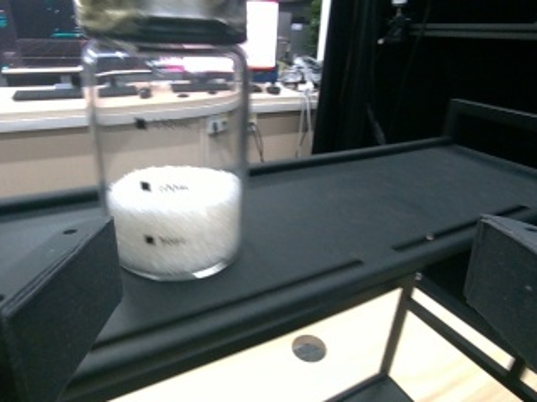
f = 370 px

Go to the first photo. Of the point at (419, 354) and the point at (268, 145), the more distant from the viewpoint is the point at (268, 145).
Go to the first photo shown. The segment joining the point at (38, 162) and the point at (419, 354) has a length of 4 ft.
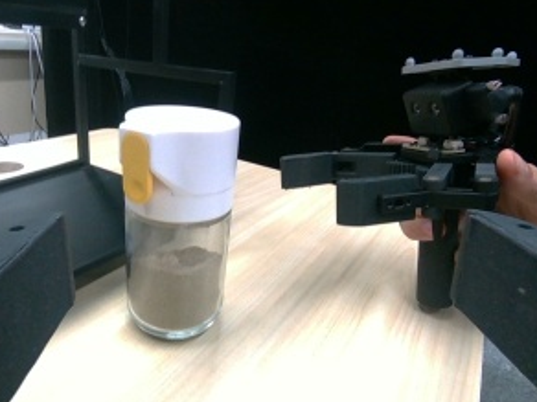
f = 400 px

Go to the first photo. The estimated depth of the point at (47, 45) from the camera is 6 ft.
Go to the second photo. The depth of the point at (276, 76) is 4 ft.
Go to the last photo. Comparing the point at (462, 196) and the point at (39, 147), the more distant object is the point at (39, 147).
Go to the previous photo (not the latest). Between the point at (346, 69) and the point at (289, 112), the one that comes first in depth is the point at (346, 69).
